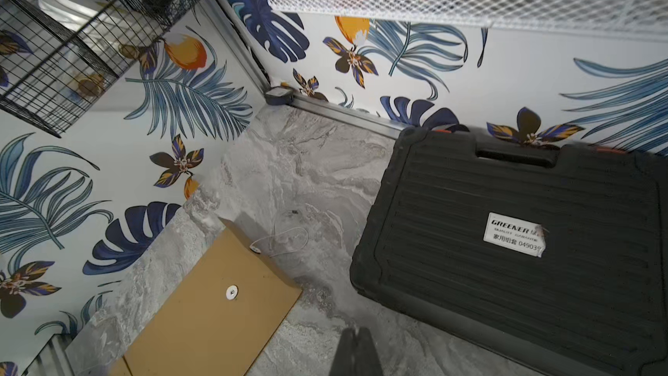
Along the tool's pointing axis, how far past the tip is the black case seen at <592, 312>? 0.14m
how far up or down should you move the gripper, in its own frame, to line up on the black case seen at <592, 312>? Down by 0.14m
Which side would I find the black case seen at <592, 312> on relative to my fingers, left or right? Right
